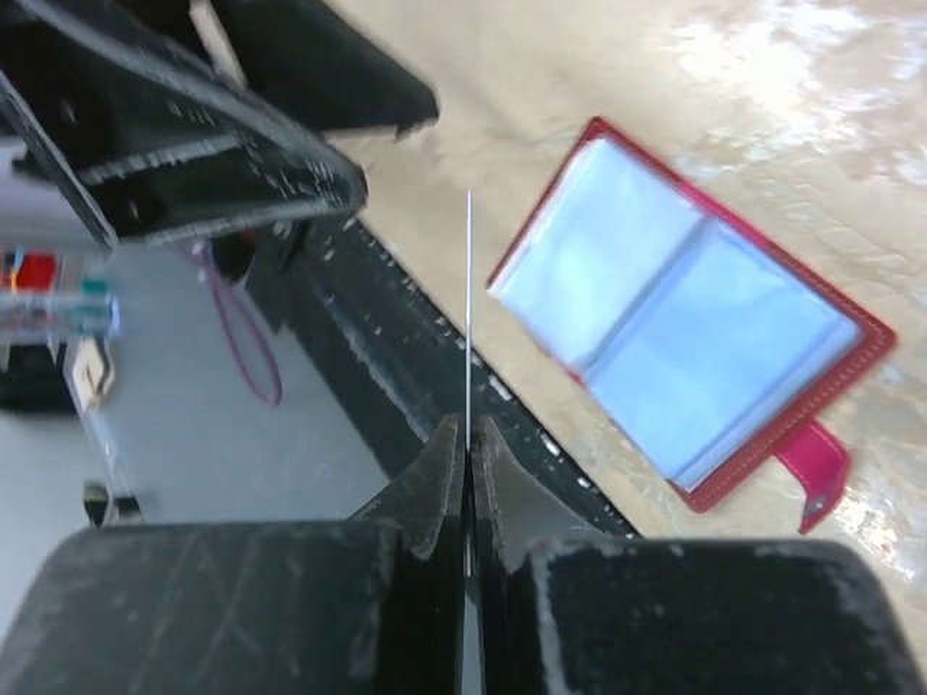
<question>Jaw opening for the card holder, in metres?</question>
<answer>0.100 m</answer>
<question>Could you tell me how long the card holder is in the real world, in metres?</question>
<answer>0.178 m</answer>
